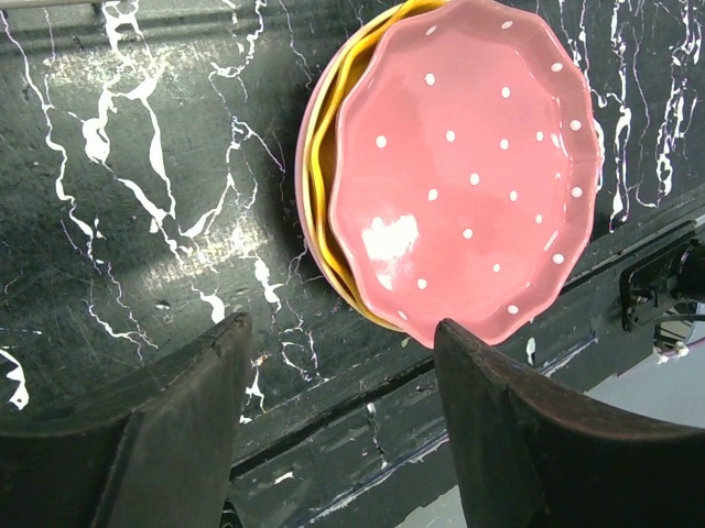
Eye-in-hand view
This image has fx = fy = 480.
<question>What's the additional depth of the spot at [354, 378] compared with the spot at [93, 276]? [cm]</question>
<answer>9.7 cm</answer>
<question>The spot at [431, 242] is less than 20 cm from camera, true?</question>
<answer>Nope</answer>
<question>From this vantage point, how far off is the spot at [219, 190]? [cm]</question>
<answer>26.4 cm</answer>
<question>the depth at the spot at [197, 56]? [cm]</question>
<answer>24.4 cm</answer>
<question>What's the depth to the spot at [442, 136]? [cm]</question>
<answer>27.1 cm</answer>
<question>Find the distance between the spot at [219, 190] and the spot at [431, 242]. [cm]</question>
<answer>12.4 cm</answer>
